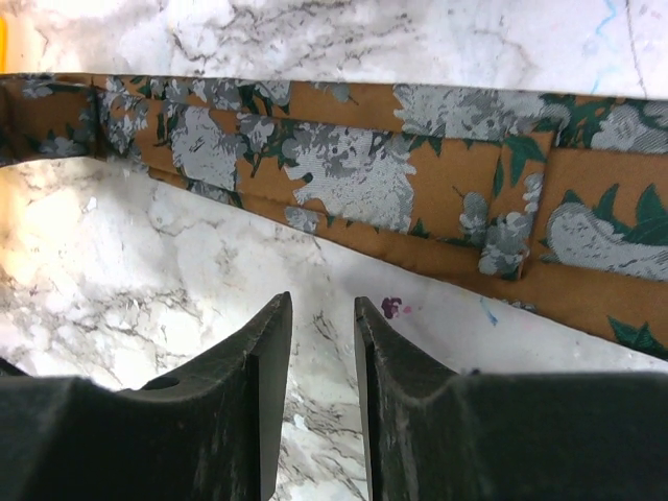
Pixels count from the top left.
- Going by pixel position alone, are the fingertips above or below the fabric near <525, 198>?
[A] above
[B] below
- B
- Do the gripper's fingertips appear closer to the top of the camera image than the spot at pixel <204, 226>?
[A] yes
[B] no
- B
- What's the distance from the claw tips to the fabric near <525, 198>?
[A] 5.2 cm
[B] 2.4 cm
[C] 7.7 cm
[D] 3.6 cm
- C
